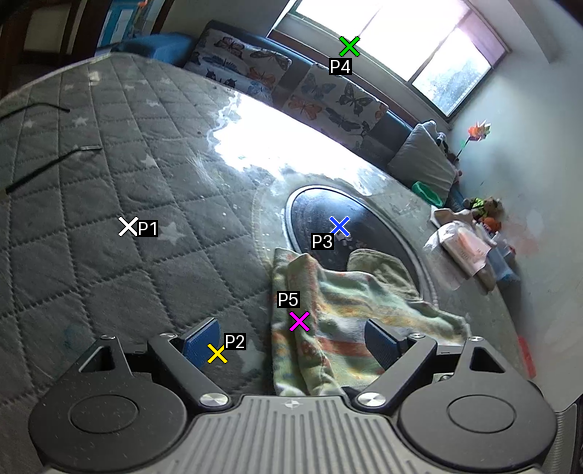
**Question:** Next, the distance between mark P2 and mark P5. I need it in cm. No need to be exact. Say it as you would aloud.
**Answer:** six centimetres

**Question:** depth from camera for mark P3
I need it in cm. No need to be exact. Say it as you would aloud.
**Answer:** thirty-seven centimetres

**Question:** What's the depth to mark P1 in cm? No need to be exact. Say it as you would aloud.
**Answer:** nineteen centimetres

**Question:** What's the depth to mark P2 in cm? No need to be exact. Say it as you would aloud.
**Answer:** seventeen centimetres

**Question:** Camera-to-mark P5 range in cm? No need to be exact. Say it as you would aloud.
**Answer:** twenty centimetres

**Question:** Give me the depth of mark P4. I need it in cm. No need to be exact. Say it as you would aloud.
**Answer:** one hundred ninety-four centimetres

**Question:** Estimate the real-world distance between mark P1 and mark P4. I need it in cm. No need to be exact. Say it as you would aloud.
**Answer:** two hundred sixty-nine centimetres

